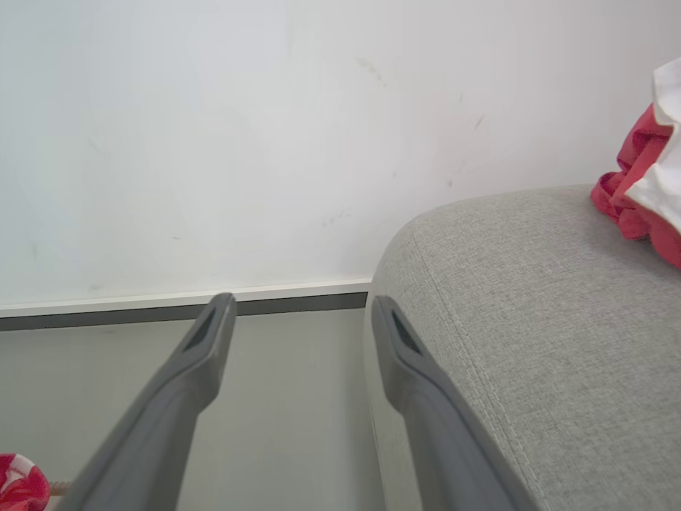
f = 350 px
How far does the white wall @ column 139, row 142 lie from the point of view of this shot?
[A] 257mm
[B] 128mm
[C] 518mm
C
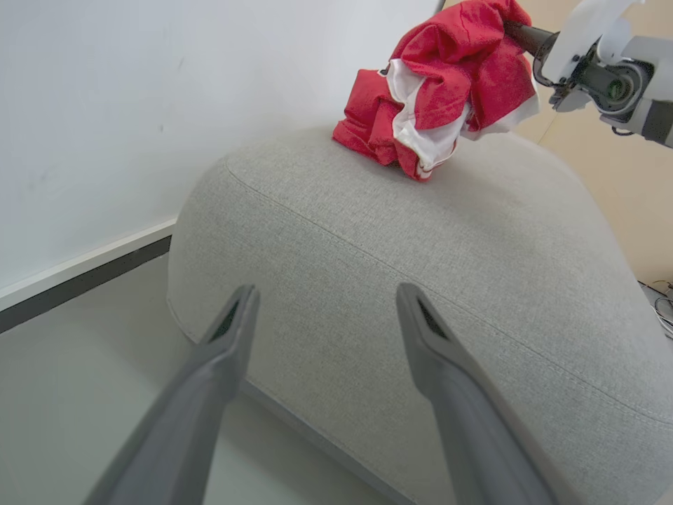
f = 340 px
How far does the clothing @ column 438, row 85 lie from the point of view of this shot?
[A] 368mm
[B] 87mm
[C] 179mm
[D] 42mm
A
